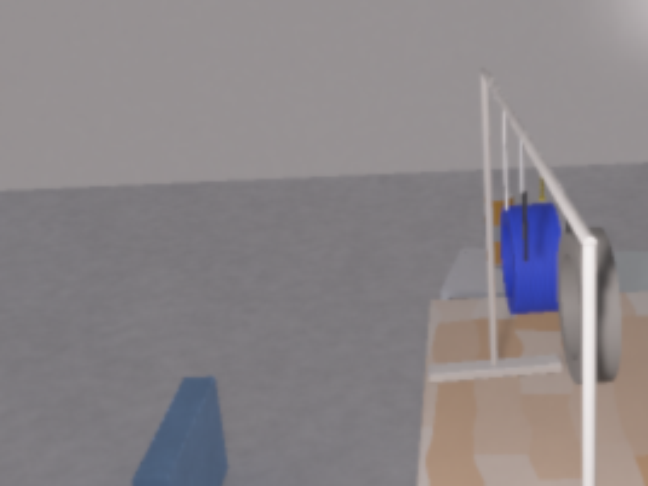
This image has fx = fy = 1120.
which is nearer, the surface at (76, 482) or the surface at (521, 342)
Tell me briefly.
The nearer one is the surface at (521, 342).

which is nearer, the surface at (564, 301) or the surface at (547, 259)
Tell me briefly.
The nearer one is the surface at (564, 301).

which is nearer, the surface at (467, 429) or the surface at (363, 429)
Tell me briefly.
The nearer one is the surface at (467, 429).

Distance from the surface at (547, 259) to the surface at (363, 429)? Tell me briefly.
About 1.92 m, straight-line.

